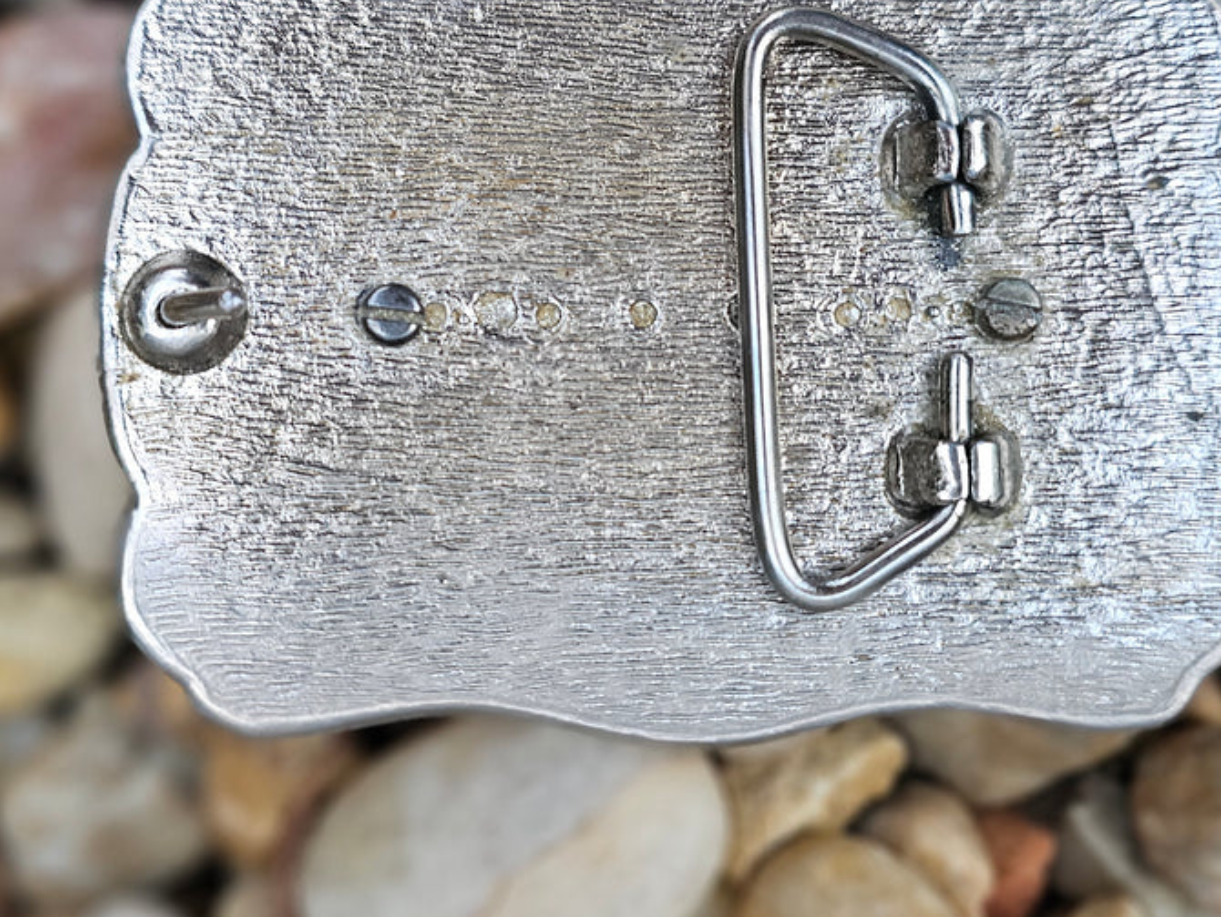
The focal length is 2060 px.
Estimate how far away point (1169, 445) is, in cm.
16.1
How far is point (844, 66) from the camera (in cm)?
16.5
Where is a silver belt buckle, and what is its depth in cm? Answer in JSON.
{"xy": [689, 325], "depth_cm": 16.5}
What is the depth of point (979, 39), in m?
0.164
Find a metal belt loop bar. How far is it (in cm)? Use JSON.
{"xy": [764, 301], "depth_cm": 16.2}
